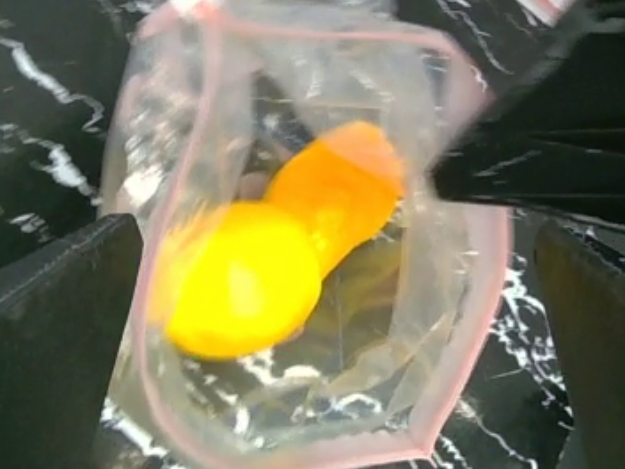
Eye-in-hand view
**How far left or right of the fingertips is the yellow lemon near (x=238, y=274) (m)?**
left: 0.042 metres

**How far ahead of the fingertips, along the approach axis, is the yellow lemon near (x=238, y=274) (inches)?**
around 2.4 inches

